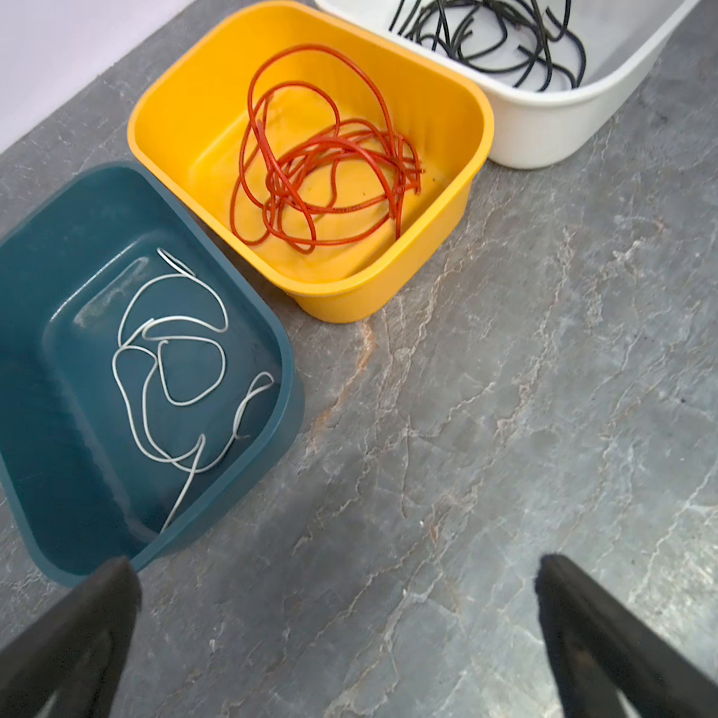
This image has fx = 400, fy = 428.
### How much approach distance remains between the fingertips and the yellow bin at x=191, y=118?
roughly 320 mm

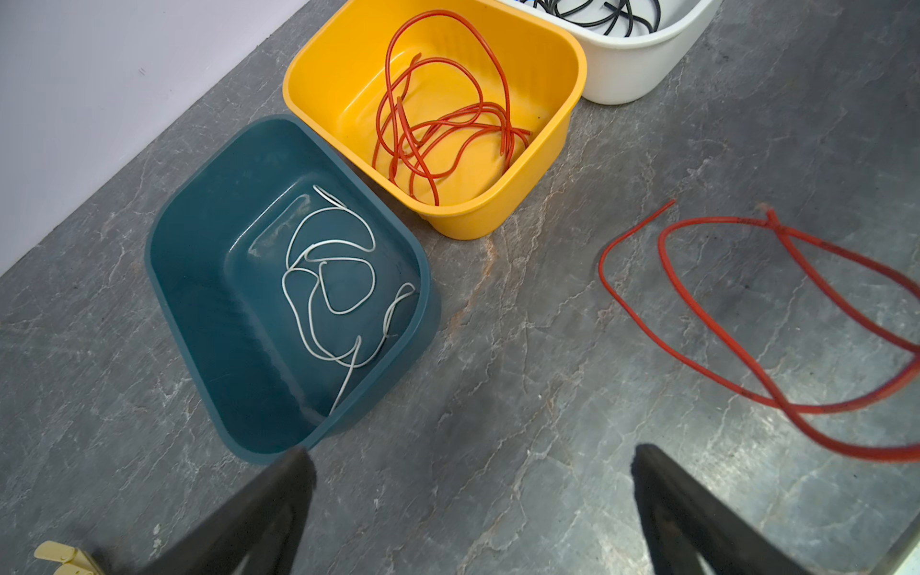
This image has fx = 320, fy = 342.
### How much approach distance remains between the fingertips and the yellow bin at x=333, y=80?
roughly 311 mm

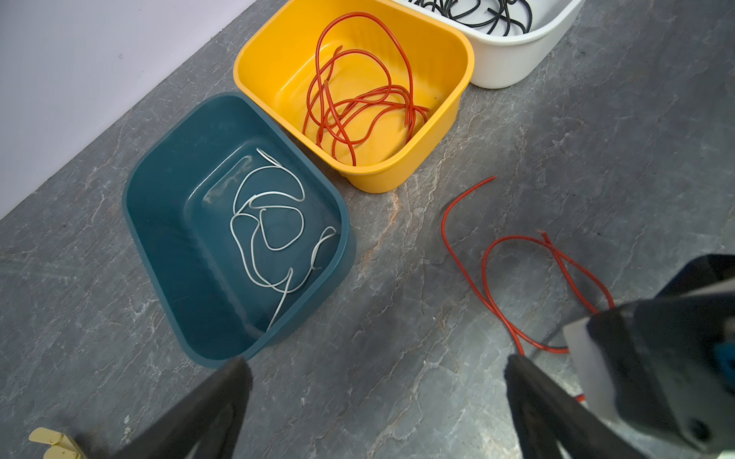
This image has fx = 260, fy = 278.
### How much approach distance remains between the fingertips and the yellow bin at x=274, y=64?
roughly 316 mm

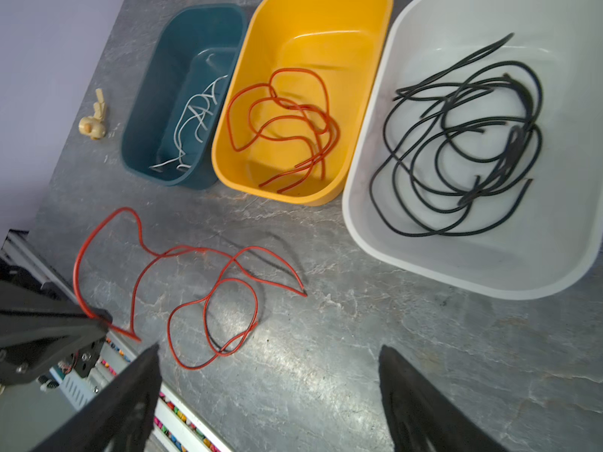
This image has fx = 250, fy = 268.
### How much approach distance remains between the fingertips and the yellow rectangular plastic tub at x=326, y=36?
roughly 339 mm

